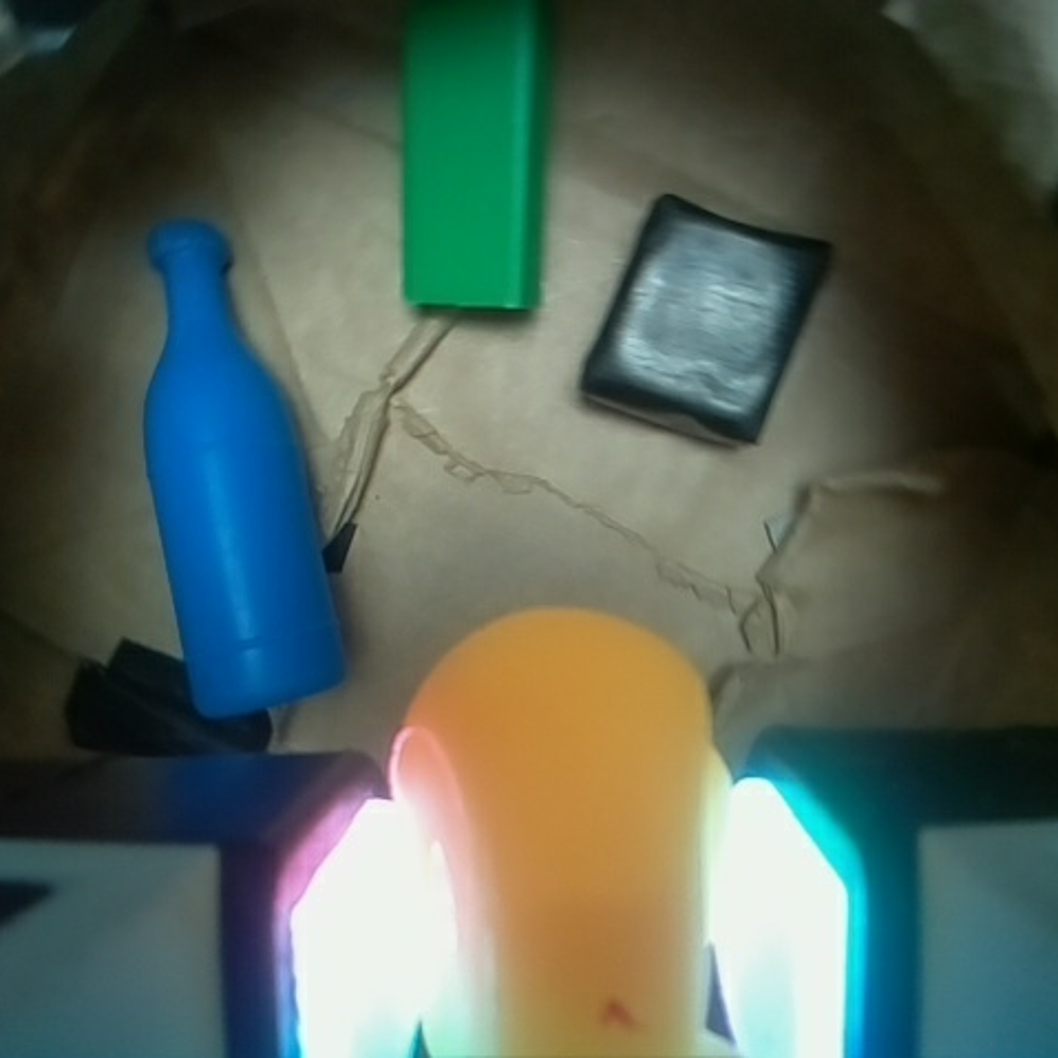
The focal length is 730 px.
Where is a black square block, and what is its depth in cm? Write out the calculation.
Position in the image: (707, 316)
Endpoints: (661, 424), (744, 224)
Size in pixels = sqrt((744 - 661)^2 + (424 - 224)^2) = 217 px
Actual size ≈ 4.5 cm
Distance = focal length * actual size / size in pixels = 730 * 4.5 / 217 = 15.1 cm
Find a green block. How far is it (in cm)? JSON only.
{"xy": [467, 142], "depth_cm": 14.8}
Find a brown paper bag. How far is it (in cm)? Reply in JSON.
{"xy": [595, 498], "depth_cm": 18.3}
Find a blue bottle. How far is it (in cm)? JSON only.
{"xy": [230, 498], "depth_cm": 15.1}
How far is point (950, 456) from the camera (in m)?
0.173
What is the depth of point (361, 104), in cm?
16.8
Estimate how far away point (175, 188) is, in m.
0.173
